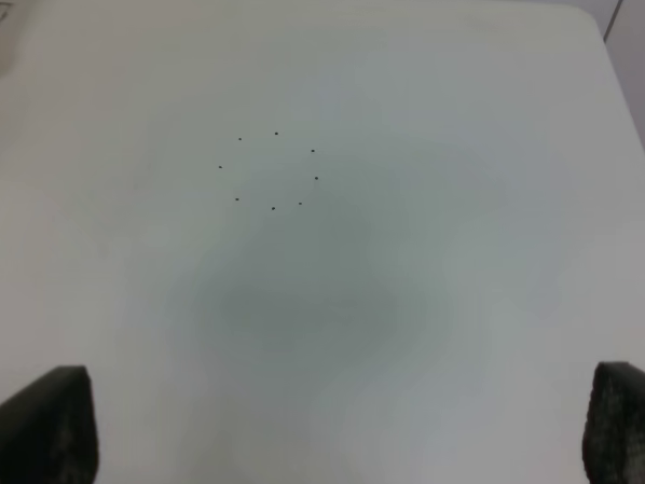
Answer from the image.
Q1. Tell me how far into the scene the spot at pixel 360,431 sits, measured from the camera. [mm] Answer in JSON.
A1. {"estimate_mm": 356}

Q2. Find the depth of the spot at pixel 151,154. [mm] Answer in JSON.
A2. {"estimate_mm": 495}

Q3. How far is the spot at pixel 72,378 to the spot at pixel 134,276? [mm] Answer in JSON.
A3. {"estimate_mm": 322}

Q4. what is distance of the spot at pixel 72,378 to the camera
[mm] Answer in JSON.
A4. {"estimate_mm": 108}

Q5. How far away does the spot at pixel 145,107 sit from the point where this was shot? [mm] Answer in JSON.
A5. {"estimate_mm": 532}

